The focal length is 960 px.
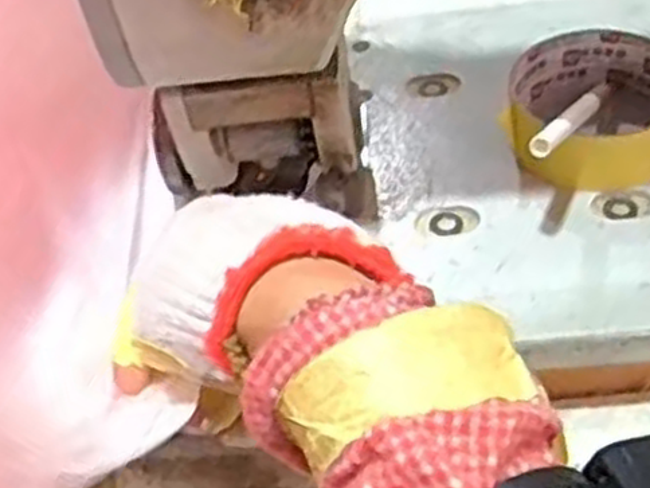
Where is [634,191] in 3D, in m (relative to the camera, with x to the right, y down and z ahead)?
(0.135, -0.023, 0.410)

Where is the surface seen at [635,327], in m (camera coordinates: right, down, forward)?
(0.118, 0.032, 0.357)

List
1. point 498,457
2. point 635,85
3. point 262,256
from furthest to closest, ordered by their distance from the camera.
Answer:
point 635,85 > point 262,256 > point 498,457

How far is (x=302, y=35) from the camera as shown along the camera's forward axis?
1.119 ft

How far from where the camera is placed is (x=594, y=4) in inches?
19.91

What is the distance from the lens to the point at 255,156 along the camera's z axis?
42.9 cm

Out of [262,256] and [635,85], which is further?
[635,85]

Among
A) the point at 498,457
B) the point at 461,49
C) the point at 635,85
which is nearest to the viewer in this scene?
the point at 498,457

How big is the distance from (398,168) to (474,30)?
4.34 inches

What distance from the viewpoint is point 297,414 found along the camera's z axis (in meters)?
0.243

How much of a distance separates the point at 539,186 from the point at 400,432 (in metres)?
0.229

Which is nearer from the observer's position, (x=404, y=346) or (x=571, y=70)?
(x=404, y=346)

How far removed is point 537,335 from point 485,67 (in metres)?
0.177

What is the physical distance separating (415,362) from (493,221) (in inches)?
7.32

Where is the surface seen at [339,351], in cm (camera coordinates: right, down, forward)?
(0.4, 2.7, 23.9)

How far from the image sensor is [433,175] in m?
0.435

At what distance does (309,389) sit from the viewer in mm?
242

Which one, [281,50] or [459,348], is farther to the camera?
[281,50]

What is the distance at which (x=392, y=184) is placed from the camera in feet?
1.421

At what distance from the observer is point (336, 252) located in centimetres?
28.1

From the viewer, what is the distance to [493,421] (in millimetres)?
220

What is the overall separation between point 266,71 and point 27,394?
15.9 centimetres

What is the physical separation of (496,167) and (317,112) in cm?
9.8
